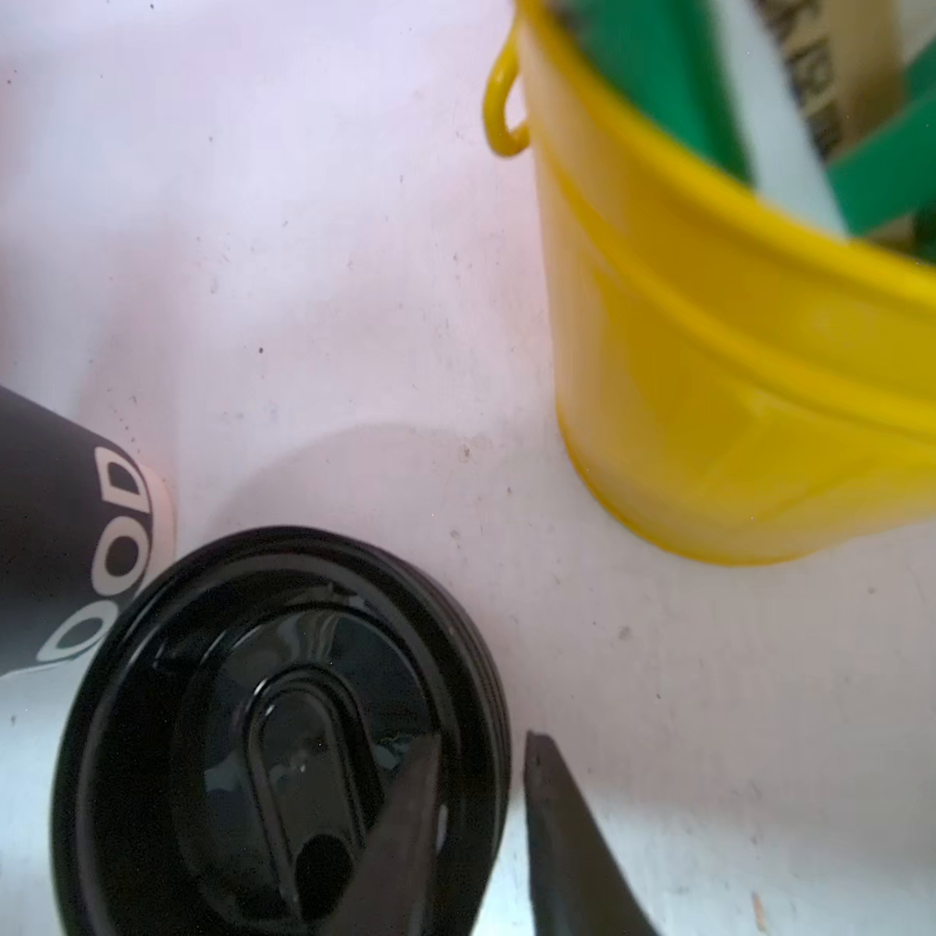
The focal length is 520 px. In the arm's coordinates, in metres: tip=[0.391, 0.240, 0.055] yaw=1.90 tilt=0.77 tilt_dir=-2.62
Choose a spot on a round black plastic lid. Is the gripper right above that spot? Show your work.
Round black plastic lid: pixel (268, 680)
Going straight down, the gripper lands at: (483, 765)
Gap right in the image ≈ -0.054 m
Gap up in the image ≈ 0.011 m
Image right, in the arm's axes = (cos(yaw), sin(yaw)) = (cos(1.90), sin(1.90)) = (-0.323, 0.946)
Image up, in the arm's axes = (-sin(yaw), cos(yaw)) = (-0.946, -0.323)
Move = gap right · image right + gap up · image up = -0.054 · (-0.323, 0.946) + 0.011 · (-0.946, -0.323) = (0.007, -0.055) m
Goal = tip + move = (0.391, 0.240) + (0.007, -0.055) = (0.398, 0.185) m
Distance to move = √(0.007² + (-0.055)²) = 0.055 m
Lined up (within 0.02 m)? 0.055 ≥ 0.02, so no
